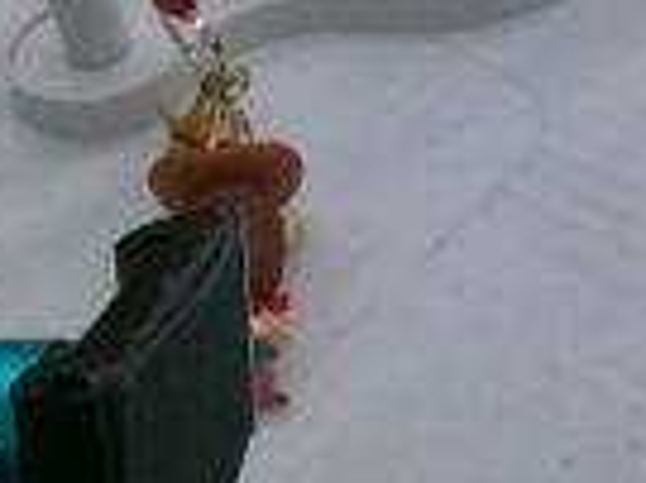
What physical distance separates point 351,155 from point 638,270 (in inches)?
3.64

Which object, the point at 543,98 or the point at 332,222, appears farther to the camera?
the point at 543,98

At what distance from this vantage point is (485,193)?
11.74 inches

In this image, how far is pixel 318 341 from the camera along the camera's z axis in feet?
0.885

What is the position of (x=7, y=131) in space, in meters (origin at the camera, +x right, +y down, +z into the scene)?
(-0.096, -0.034, 0.336)

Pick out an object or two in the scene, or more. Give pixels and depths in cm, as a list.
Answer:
- charm (236,174): 27.3 cm

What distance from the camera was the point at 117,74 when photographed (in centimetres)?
33.0

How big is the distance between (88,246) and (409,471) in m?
0.115

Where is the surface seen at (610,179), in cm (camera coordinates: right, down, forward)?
(8.5, -1.8, 29.7)

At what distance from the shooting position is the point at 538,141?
1.021ft

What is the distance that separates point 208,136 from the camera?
0.300 meters

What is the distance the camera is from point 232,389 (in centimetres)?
9.9

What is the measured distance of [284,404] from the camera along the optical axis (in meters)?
0.257

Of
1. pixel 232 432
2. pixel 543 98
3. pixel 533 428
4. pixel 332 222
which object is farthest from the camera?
pixel 543 98

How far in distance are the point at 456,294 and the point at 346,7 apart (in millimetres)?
121

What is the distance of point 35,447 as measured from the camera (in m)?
0.075

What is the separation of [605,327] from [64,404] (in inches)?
8.29

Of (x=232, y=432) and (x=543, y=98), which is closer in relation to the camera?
(x=232, y=432)
